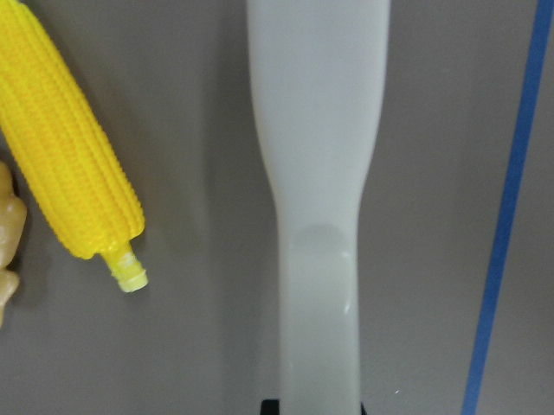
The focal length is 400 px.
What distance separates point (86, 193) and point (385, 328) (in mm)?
213

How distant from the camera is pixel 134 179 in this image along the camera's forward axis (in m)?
0.266

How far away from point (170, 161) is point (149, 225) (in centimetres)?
4.7

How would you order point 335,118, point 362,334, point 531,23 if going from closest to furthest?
point 335,118 → point 531,23 → point 362,334

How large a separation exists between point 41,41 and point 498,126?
276 mm

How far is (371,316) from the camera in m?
0.279

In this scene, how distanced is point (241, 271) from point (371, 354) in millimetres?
111

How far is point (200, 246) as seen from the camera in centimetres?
27.3

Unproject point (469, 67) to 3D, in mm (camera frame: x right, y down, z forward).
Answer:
(115, -84, 241)

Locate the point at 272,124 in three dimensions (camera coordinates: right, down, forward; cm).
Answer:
(-0.2, -3.0, 14.6)

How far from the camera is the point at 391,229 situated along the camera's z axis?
265 mm

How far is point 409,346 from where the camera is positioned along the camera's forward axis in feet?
0.927

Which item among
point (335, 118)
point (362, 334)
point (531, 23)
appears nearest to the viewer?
point (335, 118)

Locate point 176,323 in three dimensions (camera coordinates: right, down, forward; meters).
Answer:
(-0.073, 0.084, 0.286)

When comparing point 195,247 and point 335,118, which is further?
point 195,247

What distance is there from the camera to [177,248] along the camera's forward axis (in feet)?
0.900

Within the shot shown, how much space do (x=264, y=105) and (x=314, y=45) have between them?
2.7 centimetres

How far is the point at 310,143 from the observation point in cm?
14.4

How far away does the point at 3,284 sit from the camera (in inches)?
10.44

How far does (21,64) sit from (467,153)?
26.7 cm

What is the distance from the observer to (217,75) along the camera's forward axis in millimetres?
249

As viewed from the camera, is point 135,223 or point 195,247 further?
point 195,247

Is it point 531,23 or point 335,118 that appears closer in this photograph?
point 335,118
